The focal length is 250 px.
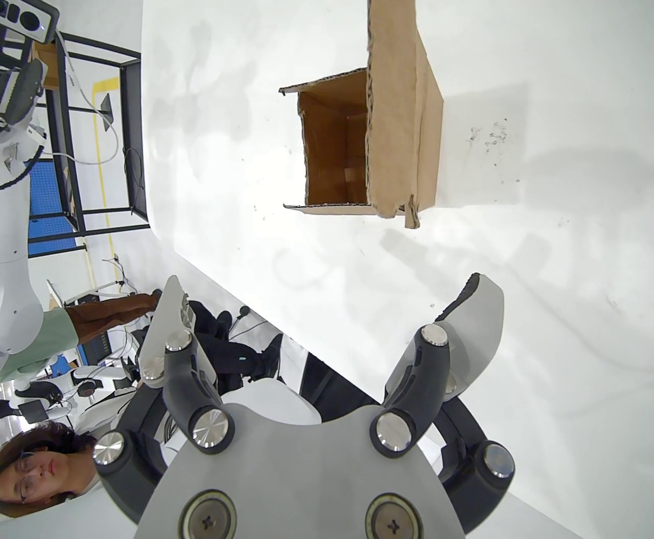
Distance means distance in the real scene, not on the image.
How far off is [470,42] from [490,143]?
0.073 meters

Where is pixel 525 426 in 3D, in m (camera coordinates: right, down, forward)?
(0.180, 0.141, 0.191)

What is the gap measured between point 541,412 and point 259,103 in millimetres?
416

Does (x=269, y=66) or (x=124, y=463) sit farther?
(x=269, y=66)

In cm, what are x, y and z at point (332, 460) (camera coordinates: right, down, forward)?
(0.4, 4.4, 5.3)

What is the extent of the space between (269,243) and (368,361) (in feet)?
0.638

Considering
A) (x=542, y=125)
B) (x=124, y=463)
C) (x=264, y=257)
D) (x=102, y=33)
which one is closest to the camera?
(x=124, y=463)

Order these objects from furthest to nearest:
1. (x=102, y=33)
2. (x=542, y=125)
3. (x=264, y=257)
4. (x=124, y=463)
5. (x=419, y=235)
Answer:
(x=102, y=33), (x=264, y=257), (x=419, y=235), (x=542, y=125), (x=124, y=463)

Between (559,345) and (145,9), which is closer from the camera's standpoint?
(559,345)

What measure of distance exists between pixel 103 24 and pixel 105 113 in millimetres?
751

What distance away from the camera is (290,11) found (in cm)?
23.5

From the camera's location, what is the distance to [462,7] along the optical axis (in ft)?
0.509

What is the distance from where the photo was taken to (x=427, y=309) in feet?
0.735

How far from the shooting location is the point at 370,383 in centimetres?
28.5

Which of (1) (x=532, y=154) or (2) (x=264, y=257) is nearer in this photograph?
(1) (x=532, y=154)

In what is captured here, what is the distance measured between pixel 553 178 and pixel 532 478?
0.258 meters

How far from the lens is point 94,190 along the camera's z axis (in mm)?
2772

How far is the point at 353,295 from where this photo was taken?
27.1 cm

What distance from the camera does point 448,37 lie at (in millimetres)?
166

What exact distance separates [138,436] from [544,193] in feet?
0.809

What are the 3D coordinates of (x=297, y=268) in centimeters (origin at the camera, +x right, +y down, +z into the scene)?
(-2.4, 1.0, 31.3)

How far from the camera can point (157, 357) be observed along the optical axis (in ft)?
0.285

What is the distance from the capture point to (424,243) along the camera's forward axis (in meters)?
0.213
